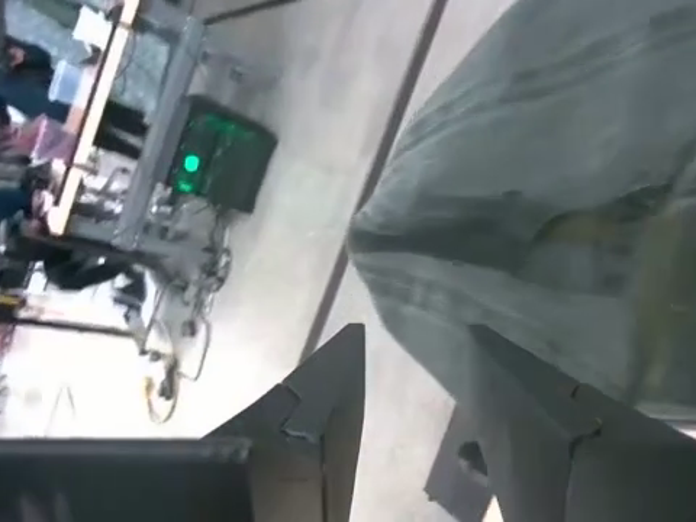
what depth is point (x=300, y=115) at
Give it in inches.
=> 98.0
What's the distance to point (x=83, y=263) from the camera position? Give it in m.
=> 2.851
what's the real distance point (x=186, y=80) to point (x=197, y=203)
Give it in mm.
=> 667
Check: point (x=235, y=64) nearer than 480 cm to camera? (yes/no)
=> Yes
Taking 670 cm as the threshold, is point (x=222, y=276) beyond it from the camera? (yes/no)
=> No
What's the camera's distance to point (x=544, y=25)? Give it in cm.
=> 15.6
